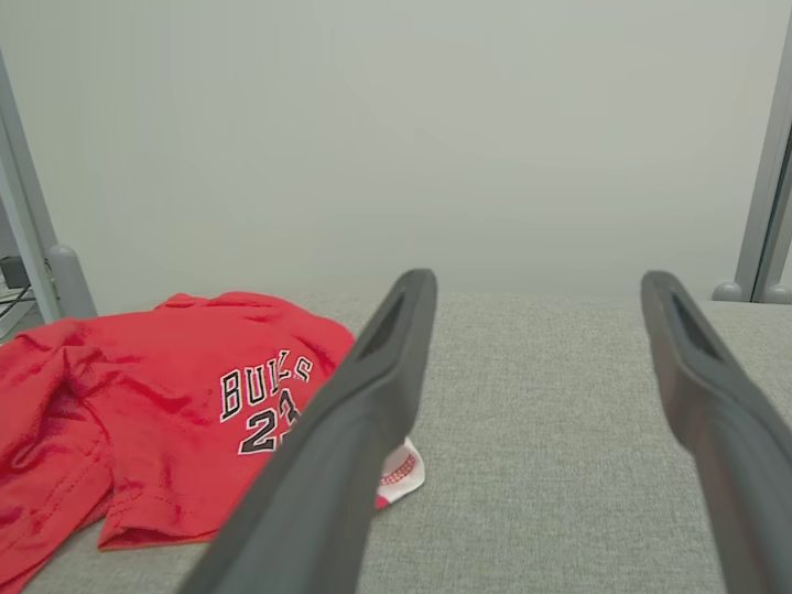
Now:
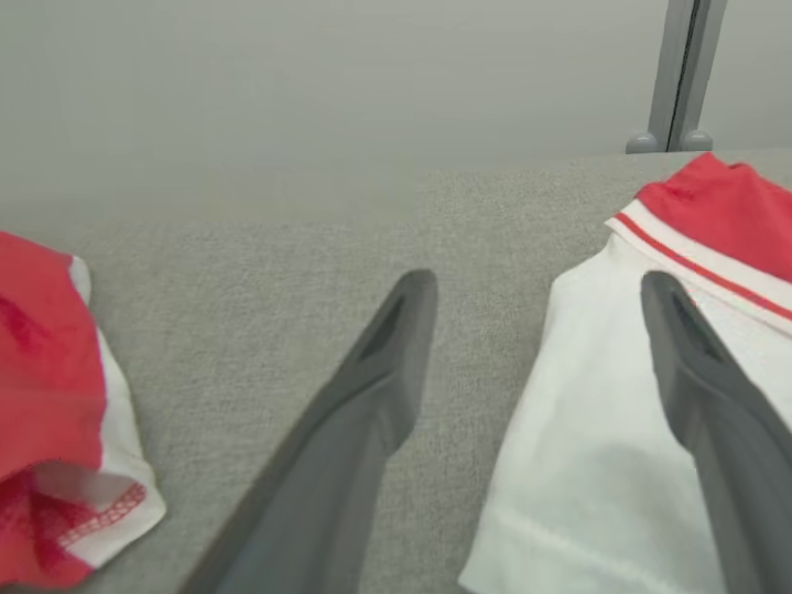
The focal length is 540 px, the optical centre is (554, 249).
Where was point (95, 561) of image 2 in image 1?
[389, 499]
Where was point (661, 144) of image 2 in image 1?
[746, 294]
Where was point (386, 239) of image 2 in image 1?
[538, 343]
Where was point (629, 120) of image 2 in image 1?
[718, 272]
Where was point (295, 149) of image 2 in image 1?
[444, 267]
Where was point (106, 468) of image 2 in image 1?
[404, 445]
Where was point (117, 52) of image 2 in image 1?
[336, 184]
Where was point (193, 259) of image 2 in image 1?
hidden
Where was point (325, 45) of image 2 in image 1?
[483, 193]
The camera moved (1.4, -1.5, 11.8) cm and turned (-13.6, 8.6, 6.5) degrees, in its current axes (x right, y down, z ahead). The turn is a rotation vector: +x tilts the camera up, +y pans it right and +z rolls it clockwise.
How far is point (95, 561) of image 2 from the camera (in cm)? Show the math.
Match in image 1: (389, 499)
Lens distortion: too large to triangulate
Estimated depth ≈ 13.0 cm
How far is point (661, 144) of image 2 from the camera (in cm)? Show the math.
Match in image 1: (746, 294)
Lens distortion: small
With the camera's turn undone = (746, 294) rotated by (13.6, -8.6, -6.5) degrees = (657, 149)
Parallax in y = 149 - 144 = 5 px, too small to triangulate
Estimated depth ≈ 65.5 cm
